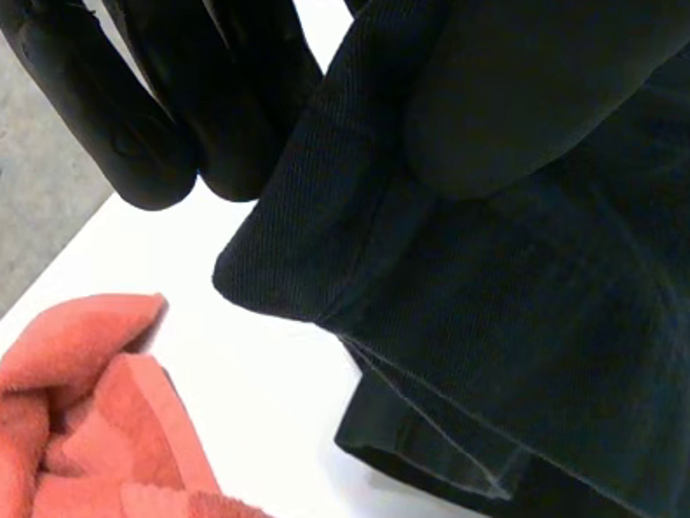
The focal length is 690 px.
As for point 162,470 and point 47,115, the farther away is point 47,115.
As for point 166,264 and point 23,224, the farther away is point 23,224.
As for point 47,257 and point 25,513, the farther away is point 47,257.
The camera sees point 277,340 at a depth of 39.3cm.
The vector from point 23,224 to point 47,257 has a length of 4.3cm.
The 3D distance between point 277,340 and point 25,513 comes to 16.7cm.
